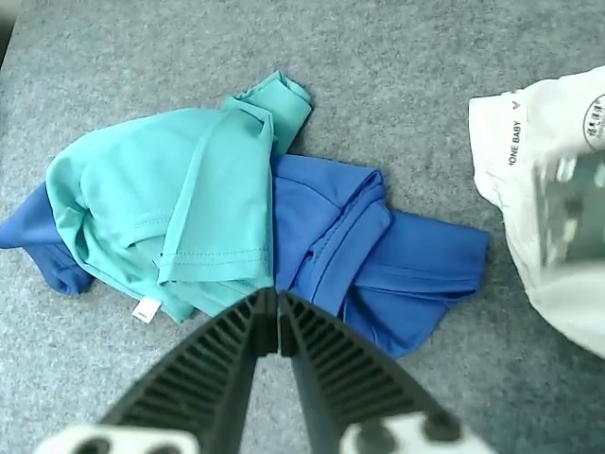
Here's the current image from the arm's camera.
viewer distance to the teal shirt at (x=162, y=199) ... 28.3 cm.
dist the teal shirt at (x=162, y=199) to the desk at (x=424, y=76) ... 20.0 cm.
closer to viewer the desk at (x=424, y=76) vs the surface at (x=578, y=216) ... The surface at (x=578, y=216).
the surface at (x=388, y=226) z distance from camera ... 26.2 cm.
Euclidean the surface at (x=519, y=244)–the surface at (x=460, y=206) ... 4.6 cm.
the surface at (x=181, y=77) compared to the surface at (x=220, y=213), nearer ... The surface at (x=220, y=213).
